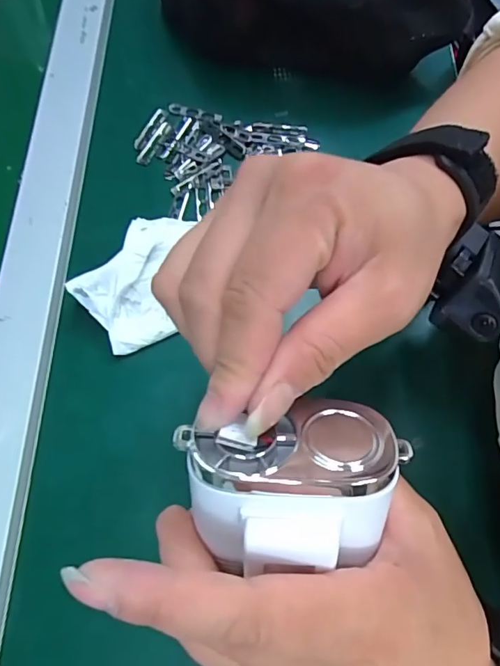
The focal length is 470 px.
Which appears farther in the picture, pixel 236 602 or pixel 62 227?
pixel 62 227

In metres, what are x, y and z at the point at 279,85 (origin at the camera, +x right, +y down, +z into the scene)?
(0.026, -0.208, 0.393)

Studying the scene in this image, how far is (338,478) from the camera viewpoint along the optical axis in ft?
0.452

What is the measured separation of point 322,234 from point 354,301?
0.079ft

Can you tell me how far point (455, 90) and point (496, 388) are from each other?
0.182 m

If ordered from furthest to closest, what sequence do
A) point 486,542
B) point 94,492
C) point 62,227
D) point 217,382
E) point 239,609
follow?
1. point 62,227
2. point 94,492
3. point 486,542
4. point 217,382
5. point 239,609

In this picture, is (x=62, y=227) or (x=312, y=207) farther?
(x=62, y=227)

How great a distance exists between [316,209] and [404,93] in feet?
0.988

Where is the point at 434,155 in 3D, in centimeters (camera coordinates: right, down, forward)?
(7.7, -7.4, 19.0)

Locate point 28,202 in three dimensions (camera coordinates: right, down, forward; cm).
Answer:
(-16.3, -9.6, 35.7)

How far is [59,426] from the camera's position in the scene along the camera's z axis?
29.1cm

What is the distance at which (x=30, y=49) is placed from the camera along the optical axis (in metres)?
0.523

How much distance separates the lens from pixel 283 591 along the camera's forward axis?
0.128m

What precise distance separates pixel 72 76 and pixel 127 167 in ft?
0.346

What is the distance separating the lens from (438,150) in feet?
0.617

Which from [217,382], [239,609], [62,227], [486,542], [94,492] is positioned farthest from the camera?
[62,227]

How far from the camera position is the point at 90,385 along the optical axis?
299 mm

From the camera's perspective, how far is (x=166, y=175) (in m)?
0.359

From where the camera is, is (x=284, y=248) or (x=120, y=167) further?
(x=120, y=167)

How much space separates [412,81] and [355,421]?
0.331 meters

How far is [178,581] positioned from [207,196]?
0.282 metres

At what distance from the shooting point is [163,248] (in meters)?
0.303

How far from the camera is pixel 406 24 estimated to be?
0.331 metres
